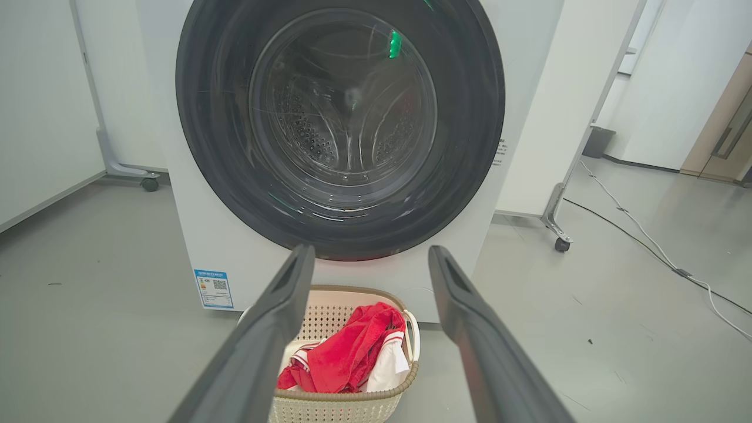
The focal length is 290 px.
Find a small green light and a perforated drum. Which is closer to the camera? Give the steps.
Small green light: pixel (395, 43), depth ≈ 39.2 cm
Perforated drum: pixel (305, 136), depth ≈ 49.0 cm
Depths: 39.2 < 49.0
Closer: small green light
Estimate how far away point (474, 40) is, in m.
0.360
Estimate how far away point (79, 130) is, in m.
0.870
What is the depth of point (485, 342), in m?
0.068
